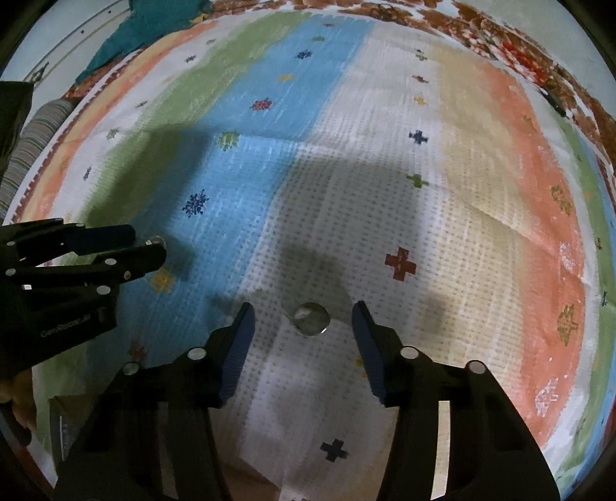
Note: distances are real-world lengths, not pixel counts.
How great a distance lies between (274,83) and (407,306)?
0.234 metres

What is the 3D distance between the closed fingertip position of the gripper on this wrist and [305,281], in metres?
0.021

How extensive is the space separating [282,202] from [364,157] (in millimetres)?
67

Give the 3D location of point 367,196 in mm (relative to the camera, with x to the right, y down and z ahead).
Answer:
(37, -34, 142)

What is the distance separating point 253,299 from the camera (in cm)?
13.0

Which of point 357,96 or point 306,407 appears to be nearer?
point 306,407

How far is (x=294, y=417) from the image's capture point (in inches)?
4.22

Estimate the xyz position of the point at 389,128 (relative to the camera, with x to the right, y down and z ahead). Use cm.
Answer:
(6.6, -10.0, 16.5)

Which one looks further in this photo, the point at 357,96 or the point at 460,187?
the point at 357,96

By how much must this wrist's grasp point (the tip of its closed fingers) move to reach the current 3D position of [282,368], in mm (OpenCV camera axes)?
(-15, 26, -12)

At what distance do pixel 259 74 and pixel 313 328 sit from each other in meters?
0.258

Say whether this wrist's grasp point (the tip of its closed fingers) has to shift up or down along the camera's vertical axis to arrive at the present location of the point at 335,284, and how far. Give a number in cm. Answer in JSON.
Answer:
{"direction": "up", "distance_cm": 1.9}

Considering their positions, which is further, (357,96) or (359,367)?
(357,96)

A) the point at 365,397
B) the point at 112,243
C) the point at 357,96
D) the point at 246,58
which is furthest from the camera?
the point at 246,58

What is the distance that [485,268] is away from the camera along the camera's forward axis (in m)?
0.124

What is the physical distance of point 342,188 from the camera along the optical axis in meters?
0.145

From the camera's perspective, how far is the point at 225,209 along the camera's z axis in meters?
0.148

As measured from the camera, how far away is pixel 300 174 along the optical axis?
0.496ft

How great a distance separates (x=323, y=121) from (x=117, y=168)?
0.207 meters

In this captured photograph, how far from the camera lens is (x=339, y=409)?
107mm

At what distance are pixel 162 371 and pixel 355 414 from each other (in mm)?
99

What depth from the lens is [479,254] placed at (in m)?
0.127

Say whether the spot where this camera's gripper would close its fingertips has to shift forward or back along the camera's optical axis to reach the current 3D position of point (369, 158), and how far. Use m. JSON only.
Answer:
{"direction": "forward", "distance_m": 0.024}

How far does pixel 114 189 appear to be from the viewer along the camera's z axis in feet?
0.537

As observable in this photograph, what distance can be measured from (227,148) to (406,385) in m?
0.188

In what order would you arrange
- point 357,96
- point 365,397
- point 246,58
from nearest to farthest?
point 365,397
point 357,96
point 246,58

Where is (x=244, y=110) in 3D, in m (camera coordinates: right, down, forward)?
(-0.057, -0.128, 0.183)
